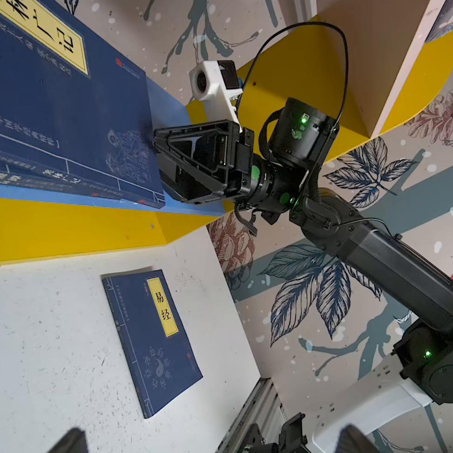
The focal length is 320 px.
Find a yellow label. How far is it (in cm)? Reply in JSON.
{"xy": [155, 285], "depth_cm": 52.0}
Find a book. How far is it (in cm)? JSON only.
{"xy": [164, 369], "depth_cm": 46.8}
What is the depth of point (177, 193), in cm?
36.8
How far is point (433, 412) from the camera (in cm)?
74.0
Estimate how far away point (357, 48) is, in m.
0.361
